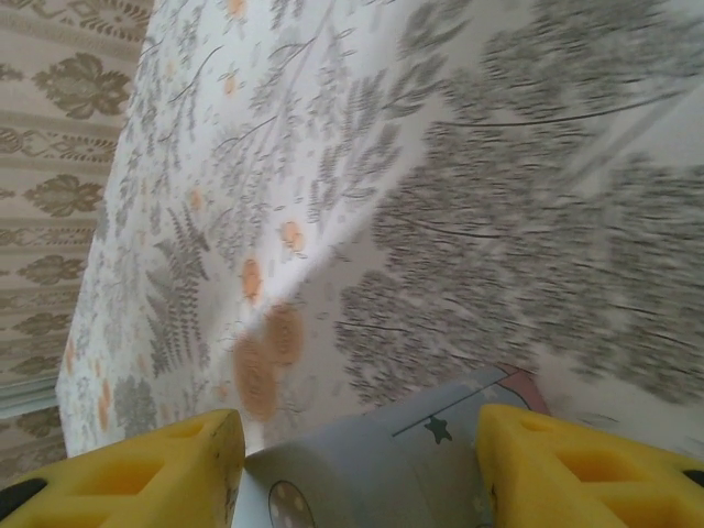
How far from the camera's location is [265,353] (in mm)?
226

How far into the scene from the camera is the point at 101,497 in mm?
60

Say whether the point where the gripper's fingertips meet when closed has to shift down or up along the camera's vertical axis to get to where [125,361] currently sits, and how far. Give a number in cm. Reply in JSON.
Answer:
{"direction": "down", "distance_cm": 5.9}

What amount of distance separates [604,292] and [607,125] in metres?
0.041

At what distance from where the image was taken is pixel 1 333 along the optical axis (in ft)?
2.007

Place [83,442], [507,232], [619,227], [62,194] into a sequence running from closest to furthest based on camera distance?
[619,227]
[507,232]
[62,194]
[83,442]

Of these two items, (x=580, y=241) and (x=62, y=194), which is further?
(x=62, y=194)

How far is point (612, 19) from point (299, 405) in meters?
0.188

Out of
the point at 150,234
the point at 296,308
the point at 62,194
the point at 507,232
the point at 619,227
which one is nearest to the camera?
the point at 619,227

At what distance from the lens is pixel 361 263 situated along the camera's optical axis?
171mm

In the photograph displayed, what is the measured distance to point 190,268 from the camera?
0.288 meters

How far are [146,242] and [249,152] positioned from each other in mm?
172

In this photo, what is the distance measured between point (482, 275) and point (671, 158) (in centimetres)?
5.6

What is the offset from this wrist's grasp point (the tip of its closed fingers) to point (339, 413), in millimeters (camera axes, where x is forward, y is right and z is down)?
(93, -8, 29)

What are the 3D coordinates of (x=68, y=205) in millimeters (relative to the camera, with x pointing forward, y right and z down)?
(471, -318, -65)

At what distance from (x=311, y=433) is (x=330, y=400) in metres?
0.108

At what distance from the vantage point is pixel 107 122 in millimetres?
409

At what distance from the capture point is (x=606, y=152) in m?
0.106

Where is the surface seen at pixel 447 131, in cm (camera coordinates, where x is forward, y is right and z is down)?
(13.8, 3.0, -4.3)

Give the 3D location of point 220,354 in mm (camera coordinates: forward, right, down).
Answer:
(265, -83, 56)

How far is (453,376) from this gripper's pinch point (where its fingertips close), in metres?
0.059

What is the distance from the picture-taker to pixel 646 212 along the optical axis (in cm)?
10.0

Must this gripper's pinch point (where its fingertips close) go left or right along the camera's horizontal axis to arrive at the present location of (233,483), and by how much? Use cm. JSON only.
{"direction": "left", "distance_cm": 2.6}

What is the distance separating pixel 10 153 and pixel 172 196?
216mm

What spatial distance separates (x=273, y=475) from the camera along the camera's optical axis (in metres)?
0.086

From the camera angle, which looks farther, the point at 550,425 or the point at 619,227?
the point at 619,227

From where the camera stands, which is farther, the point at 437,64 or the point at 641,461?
the point at 437,64
